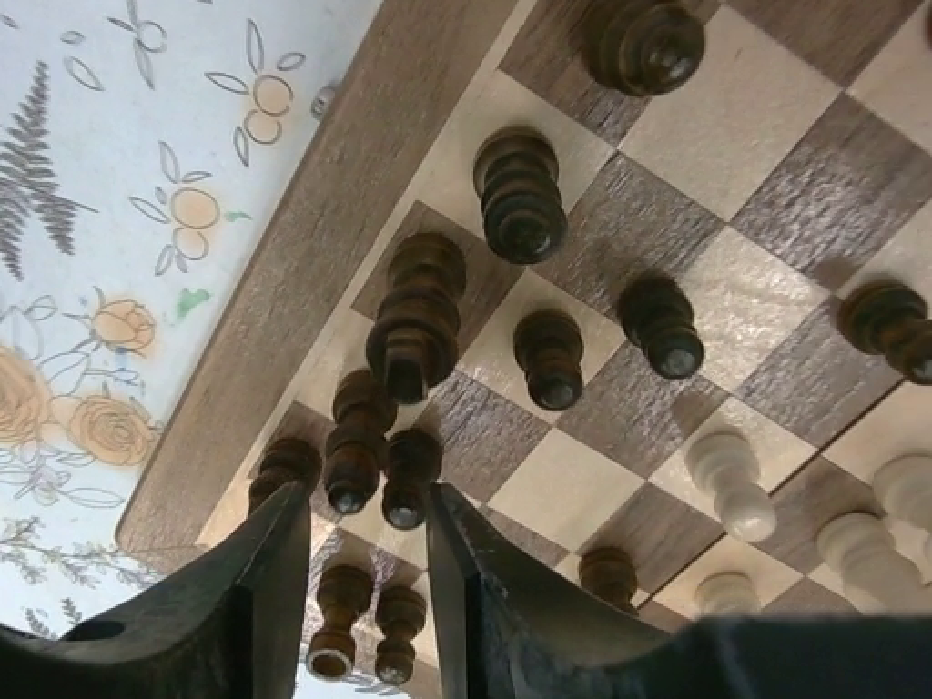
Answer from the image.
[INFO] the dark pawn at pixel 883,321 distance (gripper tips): 0.11 m
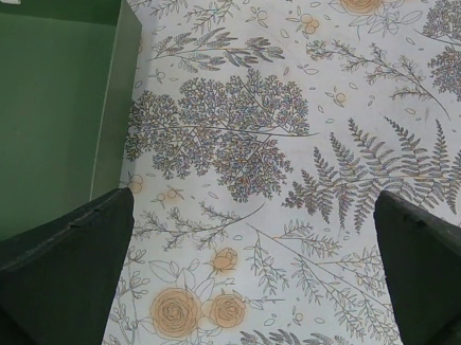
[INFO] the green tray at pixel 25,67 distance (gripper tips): 0.27 m
